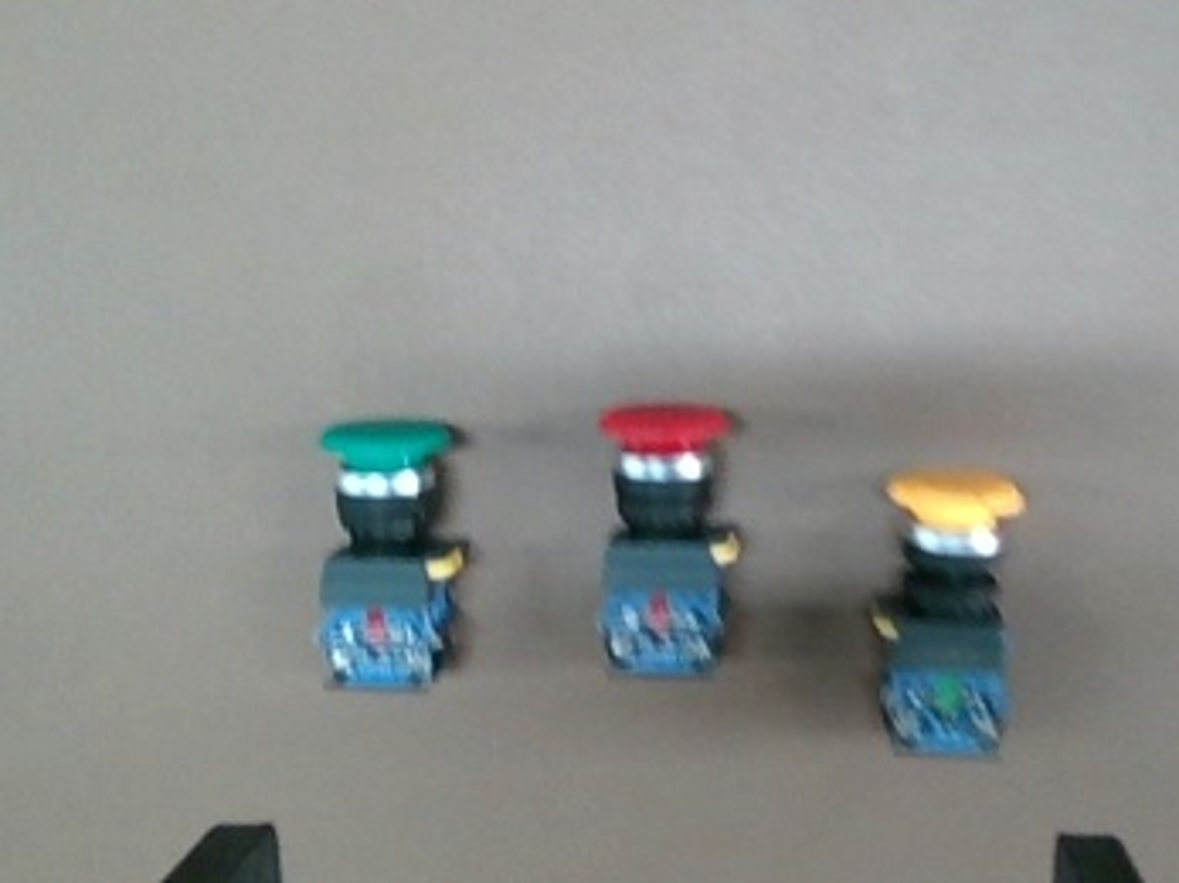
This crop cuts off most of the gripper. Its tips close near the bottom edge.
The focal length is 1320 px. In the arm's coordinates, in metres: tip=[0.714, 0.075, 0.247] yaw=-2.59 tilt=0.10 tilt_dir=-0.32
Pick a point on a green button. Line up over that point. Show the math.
Green button: at (389, 555)
Spot straight below the gripper: (777, 550)
Gap right in the image ≈ -0.116 m
Gap up in the image ≈ 0.003 m
Image right, in the arm's axes = (cos(yaw), sin(yaw)) = (cos(-2.59), sin(-2.59)) = (-0.852, -0.524)
Image up, in the arm's axes = (-sin(yaw), cos(yaw)) = (0.524, -0.852)
Move = gap right × image right + gap up × image up = -0.116 × (-0.852, -0.524) + 0.003 × (0.524, -0.852) = (0.100, 0.058) m
Goal = tip + move = (0.714, 0.075) + (0.100, 0.058) = (0.814, 0.133) m
Distance to move = √(0.100² + 0.058²) = 0.116 m
Lined up already (within 0.02 m)? 0.116 ≥ 0.02, so no
